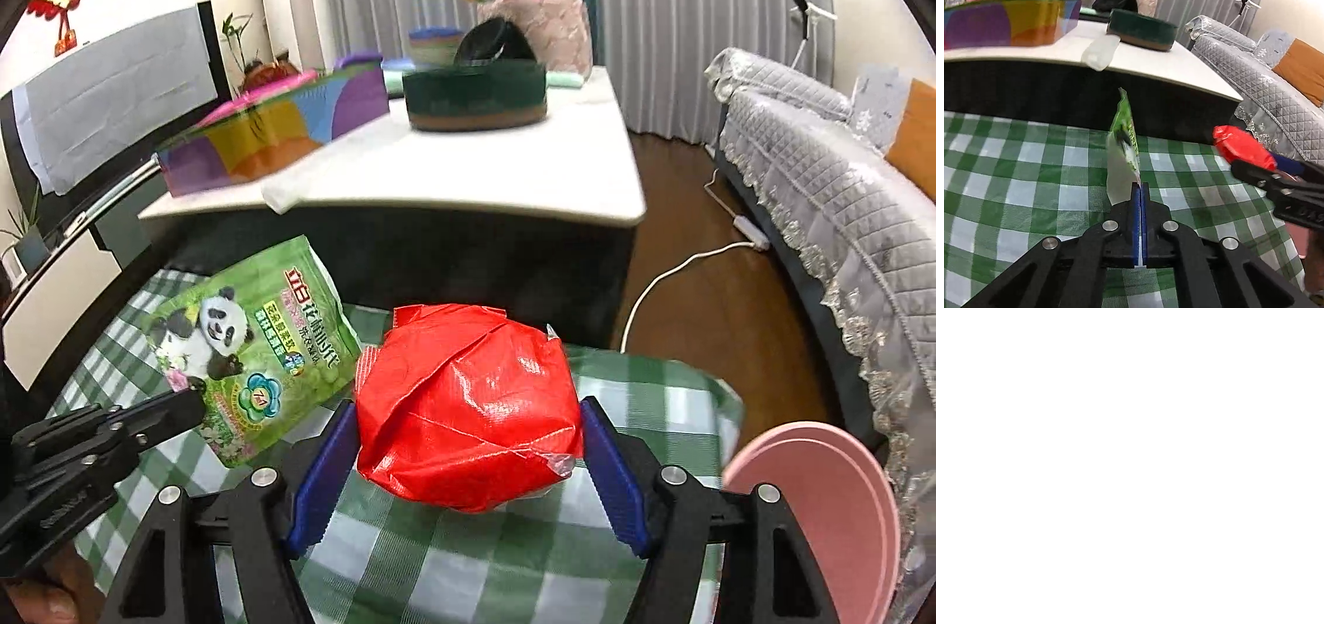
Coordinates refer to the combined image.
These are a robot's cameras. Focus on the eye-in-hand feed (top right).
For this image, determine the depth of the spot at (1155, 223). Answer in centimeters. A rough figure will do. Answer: 9
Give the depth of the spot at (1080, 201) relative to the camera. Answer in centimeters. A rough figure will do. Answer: 19
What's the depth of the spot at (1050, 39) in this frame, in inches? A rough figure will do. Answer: 8
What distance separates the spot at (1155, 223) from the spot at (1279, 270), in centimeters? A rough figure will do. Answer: 23
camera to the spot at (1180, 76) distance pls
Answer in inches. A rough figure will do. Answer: 10
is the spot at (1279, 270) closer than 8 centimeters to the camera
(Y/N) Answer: N.
